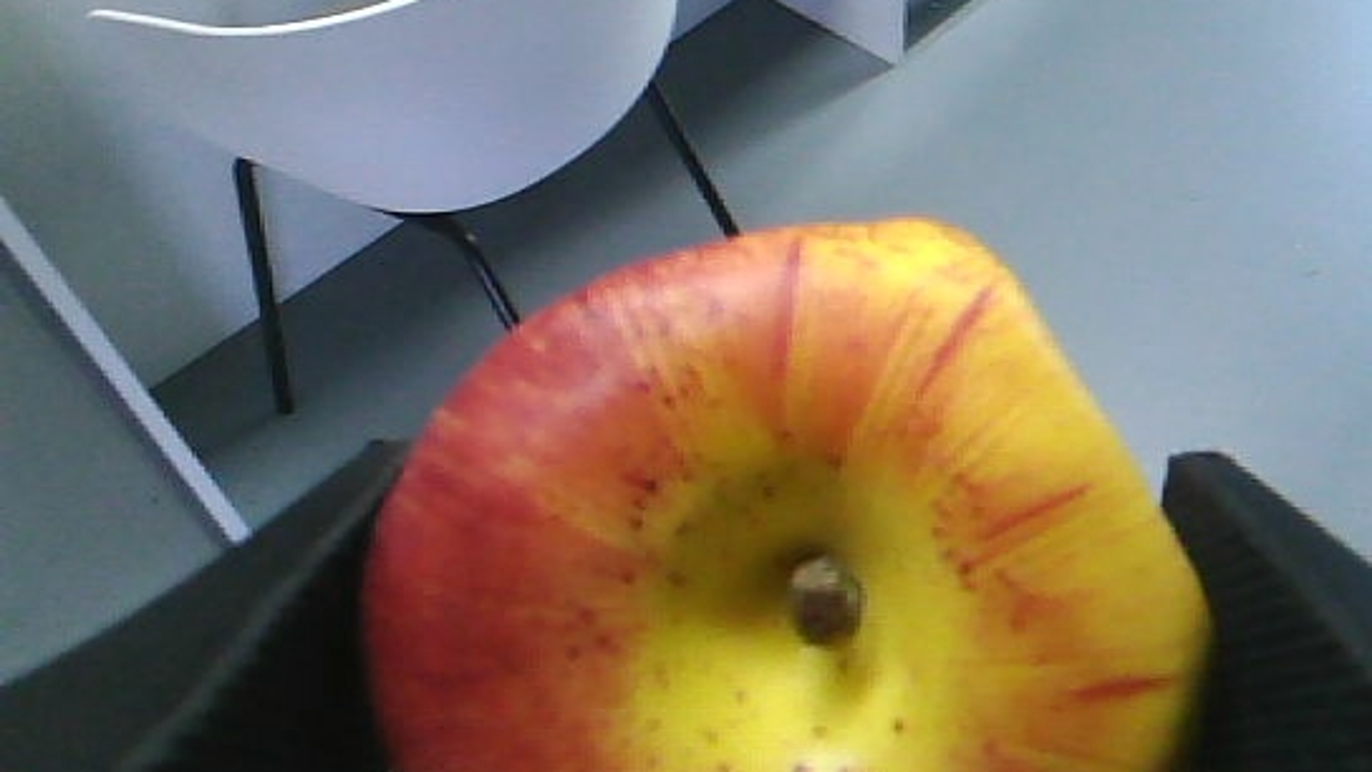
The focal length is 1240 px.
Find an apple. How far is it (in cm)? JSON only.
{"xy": [788, 541], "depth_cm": 10.5}
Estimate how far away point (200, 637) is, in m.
0.09
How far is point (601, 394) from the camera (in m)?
0.10
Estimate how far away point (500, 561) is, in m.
0.10
